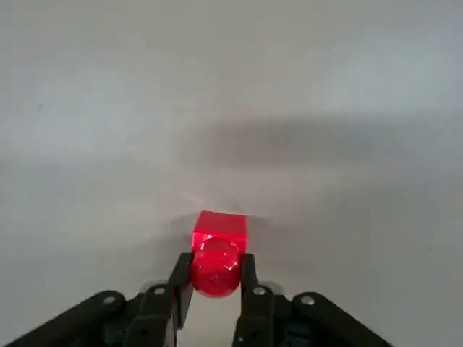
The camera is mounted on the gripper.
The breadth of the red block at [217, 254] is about 2.7 cm.
